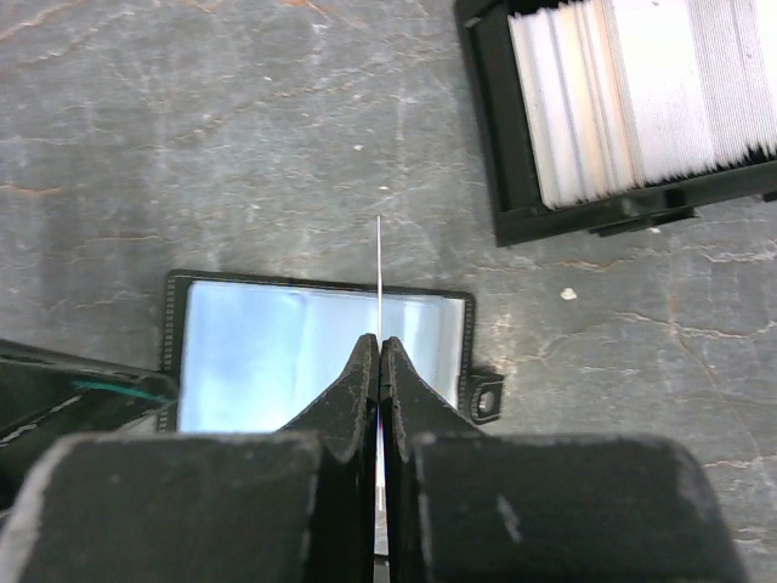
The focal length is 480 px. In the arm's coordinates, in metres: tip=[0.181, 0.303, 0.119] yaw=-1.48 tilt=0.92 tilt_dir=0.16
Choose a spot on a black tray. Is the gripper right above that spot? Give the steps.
Black tray: pixel (522, 218)
Where the gripper would land: (397, 333)
Offset right in the picture ≈ 0.058 m
Offset up in the picture ≈ 0.052 m
Picture right, in the arm's axes = (cos(yaw), sin(yaw)) = (cos(-1.48), sin(-1.48)) = (0.091, -0.996)
Picture up, in the arm's axes = (-sin(yaw), cos(yaw)) = (0.996, 0.091)
Move = offset right × picture right + offset up × picture up = 0.058 × (0.091, -0.996) + 0.052 × (0.996, 0.091) = (0.057, -0.053) m
Goal = tip + move = (0.181, 0.303) + (0.057, -0.053) = (0.238, 0.250) m
Length of the move = √(0.057² + (-0.053)²) = 0.078 m
Lined up (within 0.02 m)? 0.078 ≥ 0.02, so no
